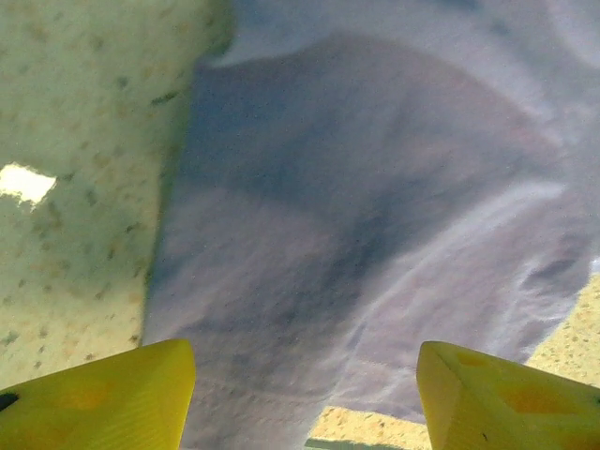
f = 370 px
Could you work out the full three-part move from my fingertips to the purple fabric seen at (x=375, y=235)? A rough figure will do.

2cm to the right, then 1cm up, then 4cm forward.

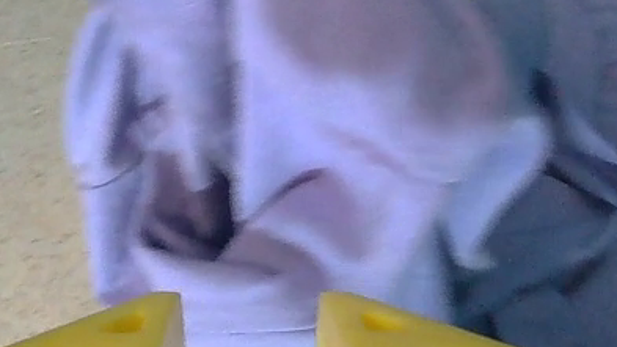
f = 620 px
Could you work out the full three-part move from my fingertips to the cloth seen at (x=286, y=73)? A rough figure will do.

1cm to the right, then 2cm up, then 4cm forward.

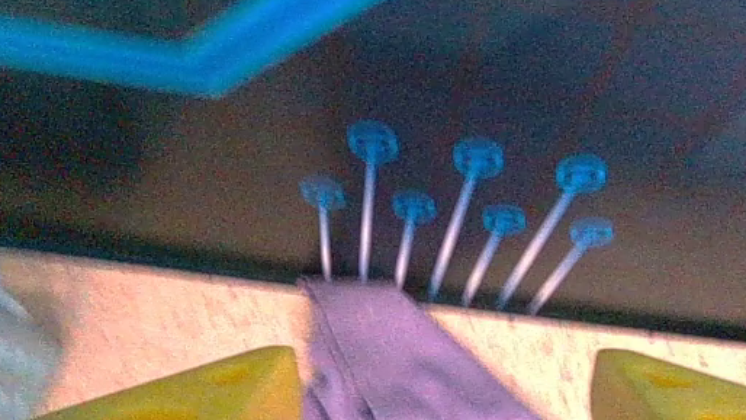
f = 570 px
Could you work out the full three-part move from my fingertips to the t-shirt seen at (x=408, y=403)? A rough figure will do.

2cm to the left, then 15cm down, then 12cm forward.

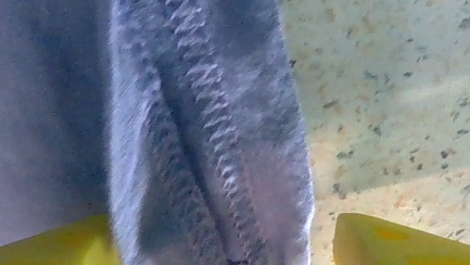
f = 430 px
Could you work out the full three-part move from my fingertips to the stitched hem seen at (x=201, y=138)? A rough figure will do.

1cm to the left, then 2cm up, then 1cm forward.

